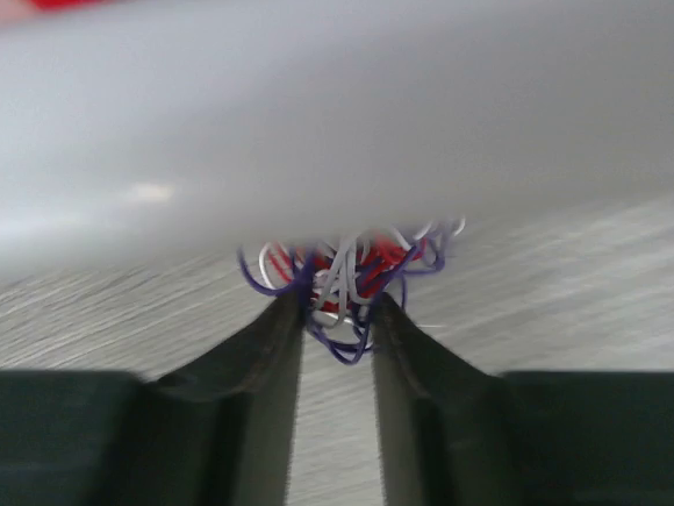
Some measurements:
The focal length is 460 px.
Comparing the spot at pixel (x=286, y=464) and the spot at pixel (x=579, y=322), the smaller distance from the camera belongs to the spot at pixel (x=286, y=464).
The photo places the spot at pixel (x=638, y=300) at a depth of 0.155m.
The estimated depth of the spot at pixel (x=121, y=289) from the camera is 0.188m.
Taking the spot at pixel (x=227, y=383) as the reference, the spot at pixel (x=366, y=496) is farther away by 0.120m.
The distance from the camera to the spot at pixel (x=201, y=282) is 0.182m.
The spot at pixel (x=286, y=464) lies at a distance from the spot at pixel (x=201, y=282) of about 0.101m.
